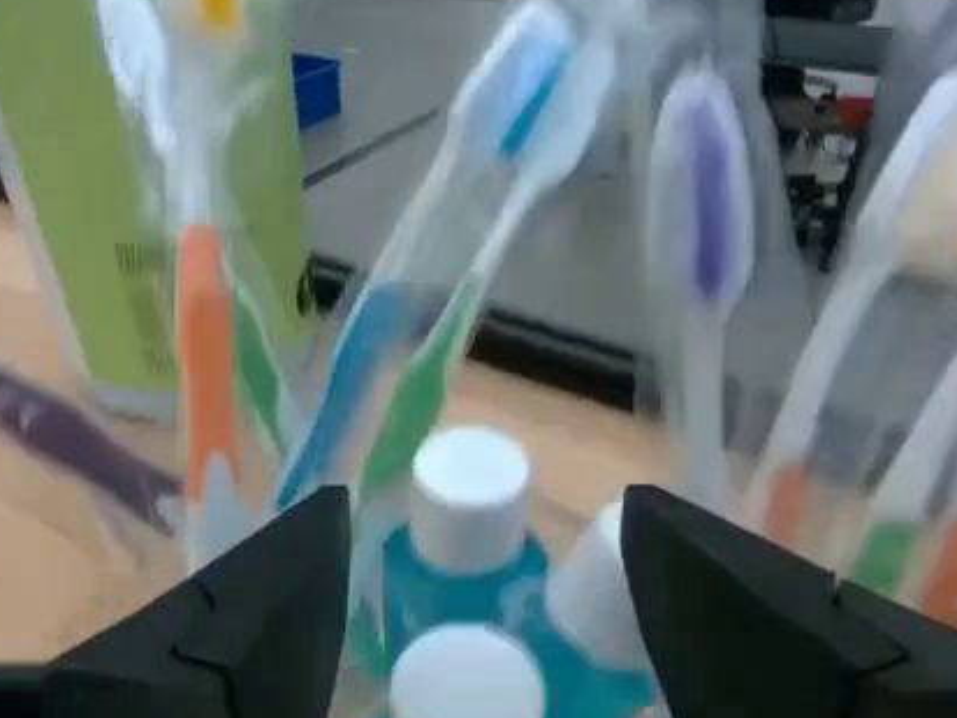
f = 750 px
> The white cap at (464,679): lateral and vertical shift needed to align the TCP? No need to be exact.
left 0 in, down 1 in
